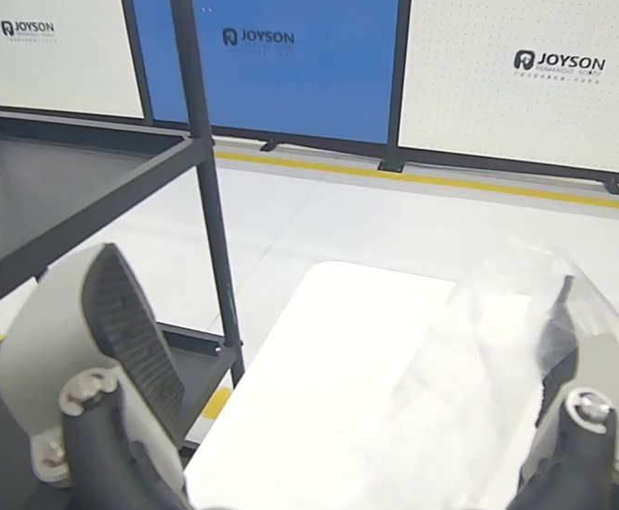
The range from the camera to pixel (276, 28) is two hundred twenty-four centimetres.
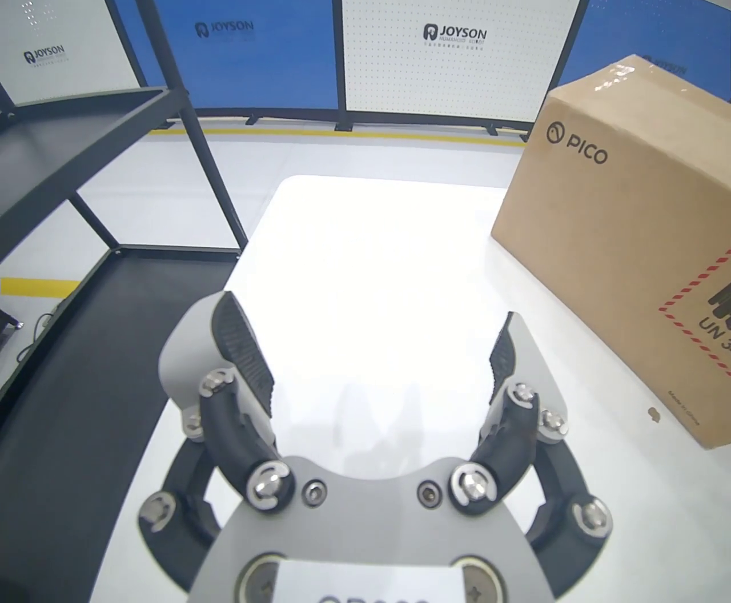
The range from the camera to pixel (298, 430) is twenty-one centimetres.
